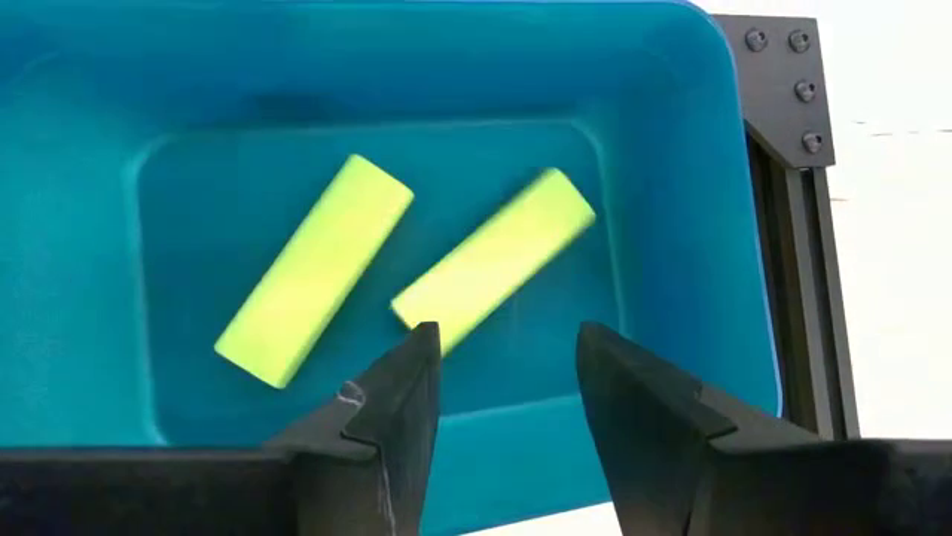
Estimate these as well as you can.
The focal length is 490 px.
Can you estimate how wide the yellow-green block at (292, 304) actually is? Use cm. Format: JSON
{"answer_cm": 2.5}
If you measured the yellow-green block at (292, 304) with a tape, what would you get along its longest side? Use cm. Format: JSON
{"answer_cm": 7.4}
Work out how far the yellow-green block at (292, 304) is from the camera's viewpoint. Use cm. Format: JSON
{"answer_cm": 15.2}
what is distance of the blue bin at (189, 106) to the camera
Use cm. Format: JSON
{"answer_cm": 14.4}
